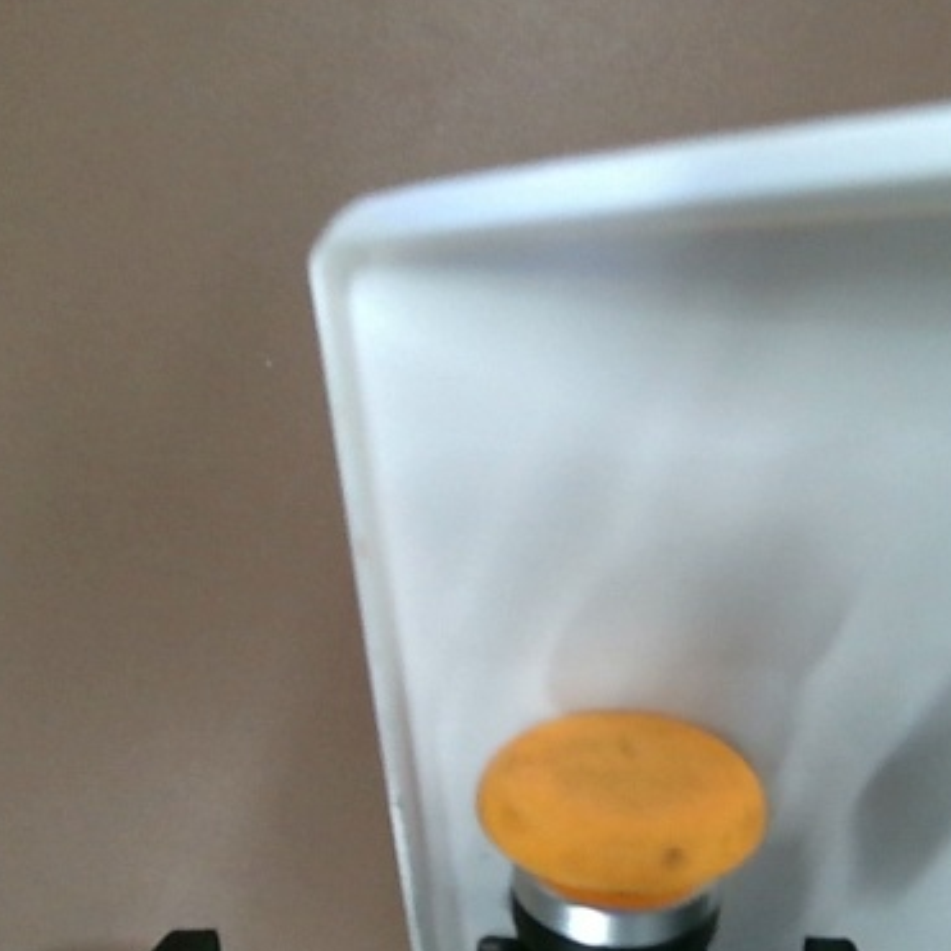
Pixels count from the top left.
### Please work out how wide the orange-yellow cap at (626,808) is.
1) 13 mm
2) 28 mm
2

